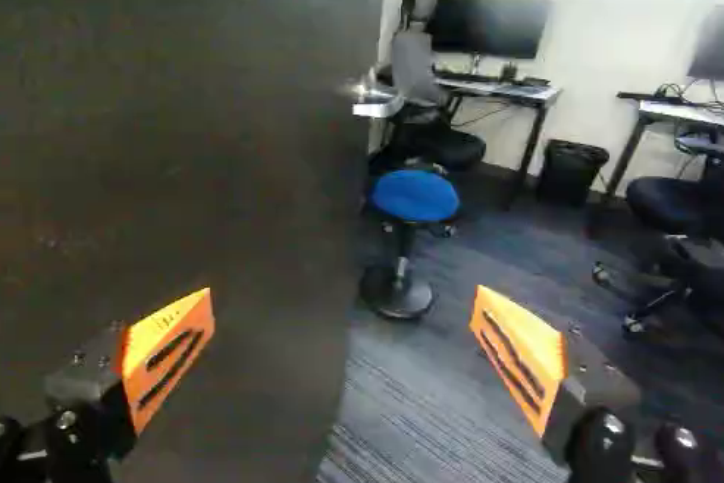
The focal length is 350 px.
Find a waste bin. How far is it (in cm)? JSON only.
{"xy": [572, 165], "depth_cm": 235.9}
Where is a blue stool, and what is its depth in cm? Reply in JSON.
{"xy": [414, 198], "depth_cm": 125.0}
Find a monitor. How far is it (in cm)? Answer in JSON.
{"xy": [502, 27], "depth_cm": 237.1}
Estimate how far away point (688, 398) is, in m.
1.199
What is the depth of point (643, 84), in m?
2.164
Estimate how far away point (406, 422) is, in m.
1.103
